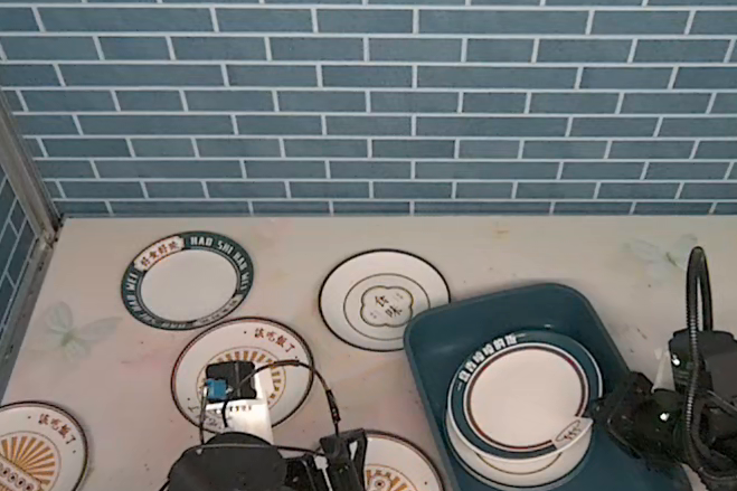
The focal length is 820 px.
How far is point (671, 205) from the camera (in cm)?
128.4
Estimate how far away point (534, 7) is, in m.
1.01
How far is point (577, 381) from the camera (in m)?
0.96
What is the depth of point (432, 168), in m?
1.21
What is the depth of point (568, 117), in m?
1.16
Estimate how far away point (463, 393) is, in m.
1.00
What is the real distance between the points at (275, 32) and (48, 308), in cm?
49.3
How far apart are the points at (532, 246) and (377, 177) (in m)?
0.26
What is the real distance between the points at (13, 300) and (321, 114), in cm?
53.0
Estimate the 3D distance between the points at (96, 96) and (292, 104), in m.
0.26
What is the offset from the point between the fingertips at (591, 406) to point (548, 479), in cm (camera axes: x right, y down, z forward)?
-4.4, 8.6, 2.0
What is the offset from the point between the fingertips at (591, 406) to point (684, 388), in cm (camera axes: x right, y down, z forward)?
4.3, -4.2, -18.6
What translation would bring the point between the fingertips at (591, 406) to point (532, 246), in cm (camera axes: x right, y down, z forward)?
-1.9, -19.6, 30.8
